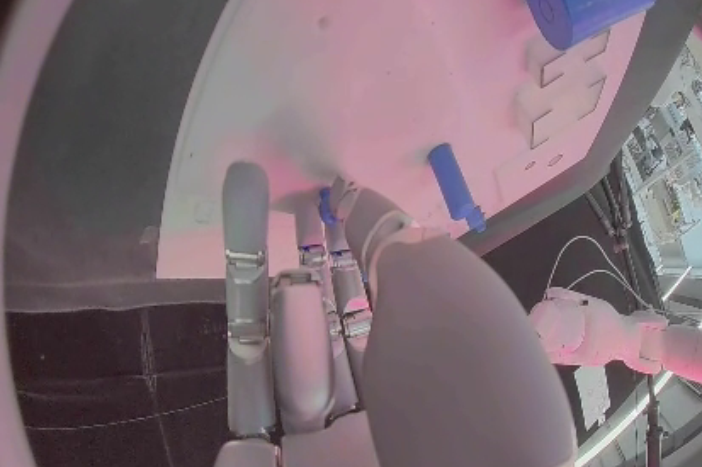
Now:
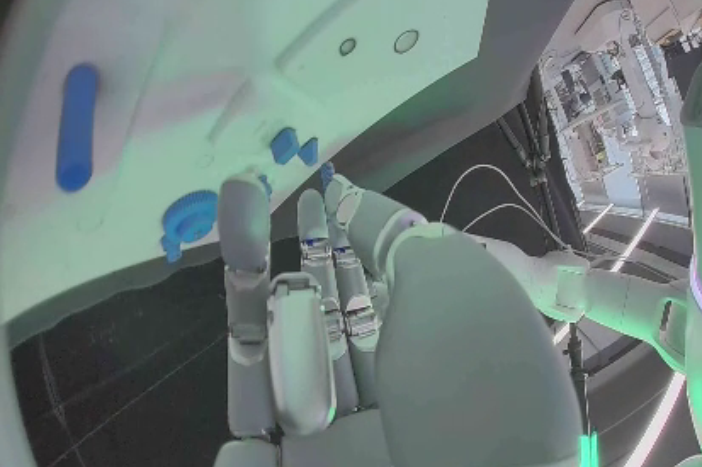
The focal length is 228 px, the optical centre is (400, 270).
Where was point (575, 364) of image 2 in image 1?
[652, 422]
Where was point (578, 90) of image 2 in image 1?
[650, 146]
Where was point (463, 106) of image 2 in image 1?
[565, 188]
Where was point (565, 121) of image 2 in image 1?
[640, 181]
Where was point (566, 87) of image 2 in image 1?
[638, 144]
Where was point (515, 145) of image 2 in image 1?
[600, 215]
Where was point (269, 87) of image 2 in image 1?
[485, 180]
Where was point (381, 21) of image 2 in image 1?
[549, 150]
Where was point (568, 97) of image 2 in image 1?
[641, 154]
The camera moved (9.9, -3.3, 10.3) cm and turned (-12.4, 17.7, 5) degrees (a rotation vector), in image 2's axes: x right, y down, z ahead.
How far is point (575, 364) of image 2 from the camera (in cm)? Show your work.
Match in image 1: (652, 422)
Lens distortion: too large to triangulate
Depth ≈ 53.6 cm
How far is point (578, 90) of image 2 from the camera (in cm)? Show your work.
Match in image 1: (650, 146)
Lens distortion: too large to triangulate
Depth ≈ 217.6 cm
